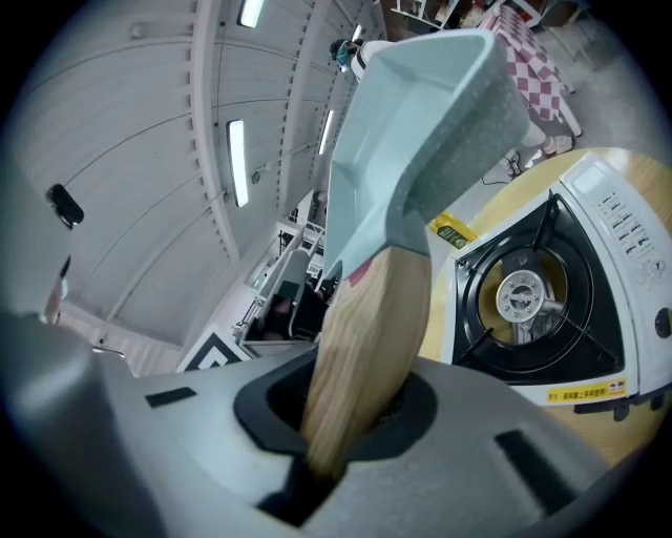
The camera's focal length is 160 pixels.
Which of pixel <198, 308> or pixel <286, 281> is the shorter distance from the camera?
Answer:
Pixel <286, 281>.
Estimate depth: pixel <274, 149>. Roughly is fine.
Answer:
Approximately 9 feet.
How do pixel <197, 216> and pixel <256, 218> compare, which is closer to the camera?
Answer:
Pixel <197, 216>.
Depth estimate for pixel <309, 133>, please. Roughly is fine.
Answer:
Approximately 11 feet.
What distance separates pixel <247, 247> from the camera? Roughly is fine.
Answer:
Approximately 12 feet.
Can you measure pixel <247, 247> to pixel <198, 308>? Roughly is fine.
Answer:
Approximately 6 feet.
